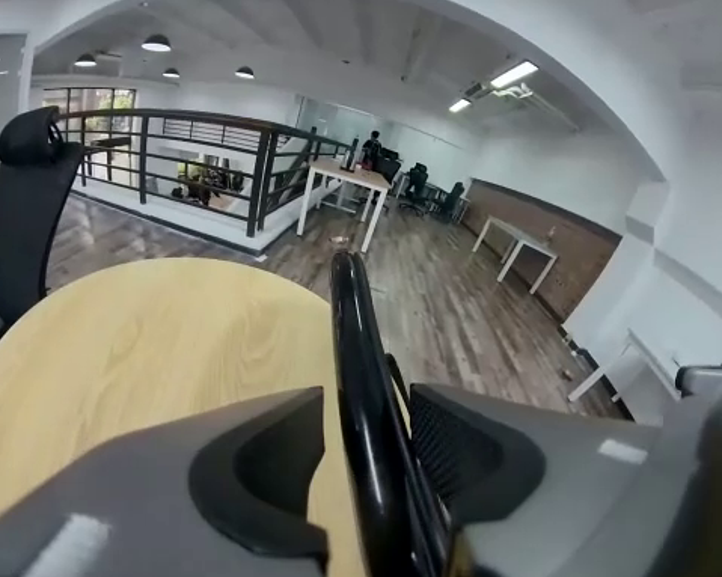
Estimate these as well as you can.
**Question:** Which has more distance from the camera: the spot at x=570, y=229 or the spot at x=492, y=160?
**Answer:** The spot at x=492, y=160

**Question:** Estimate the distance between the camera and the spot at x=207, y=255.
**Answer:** 5.1 feet

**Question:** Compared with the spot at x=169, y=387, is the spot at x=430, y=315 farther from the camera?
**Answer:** Yes

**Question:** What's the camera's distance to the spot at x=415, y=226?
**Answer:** 13.5 feet

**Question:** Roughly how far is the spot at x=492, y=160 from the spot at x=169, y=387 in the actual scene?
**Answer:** 22.2 feet

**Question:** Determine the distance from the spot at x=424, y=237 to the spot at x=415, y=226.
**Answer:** 1.8 feet

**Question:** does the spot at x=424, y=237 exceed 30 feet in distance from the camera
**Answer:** No

